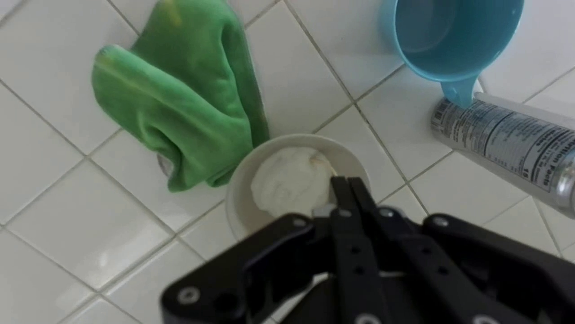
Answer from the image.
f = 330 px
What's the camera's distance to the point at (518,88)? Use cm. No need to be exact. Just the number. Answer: 33
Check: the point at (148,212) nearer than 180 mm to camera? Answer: No
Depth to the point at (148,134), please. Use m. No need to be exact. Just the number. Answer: 0.28
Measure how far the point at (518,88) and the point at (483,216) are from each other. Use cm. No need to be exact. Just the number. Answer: 15
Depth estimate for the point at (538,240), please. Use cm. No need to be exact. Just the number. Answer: 41
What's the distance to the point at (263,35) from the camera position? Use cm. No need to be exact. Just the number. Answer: 28
